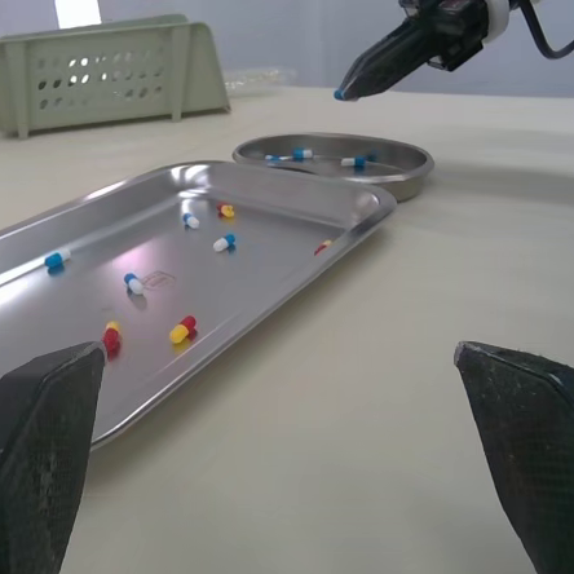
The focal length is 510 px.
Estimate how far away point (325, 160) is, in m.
0.49
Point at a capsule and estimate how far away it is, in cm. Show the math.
Pixel: (186, 329)
Edges: (171, 342), (194, 319)
Size in pixels = √((194 - 171)² + (342 - 319)²) = 33 px
Real size ≈ 1.7 cm
Distance = focal length × real size / size in pixels = 510 × 1.7 / 33 = 26.3 cm
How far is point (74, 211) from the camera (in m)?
0.36
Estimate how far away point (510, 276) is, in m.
0.28
